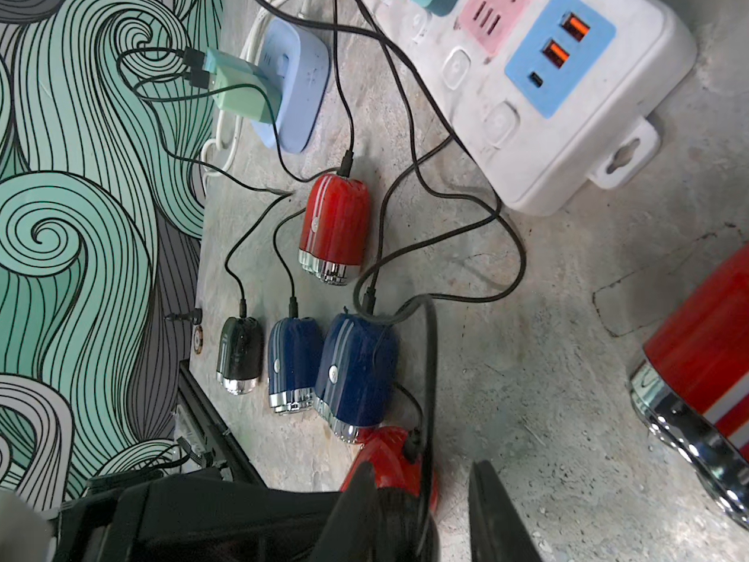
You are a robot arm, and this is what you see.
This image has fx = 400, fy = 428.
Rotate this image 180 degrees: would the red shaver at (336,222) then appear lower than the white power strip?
no
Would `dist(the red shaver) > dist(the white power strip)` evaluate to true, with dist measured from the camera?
yes
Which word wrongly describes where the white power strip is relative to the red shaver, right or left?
left
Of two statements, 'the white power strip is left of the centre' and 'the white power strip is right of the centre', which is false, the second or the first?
the first
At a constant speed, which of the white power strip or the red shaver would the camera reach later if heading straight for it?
the red shaver
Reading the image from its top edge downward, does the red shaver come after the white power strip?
yes
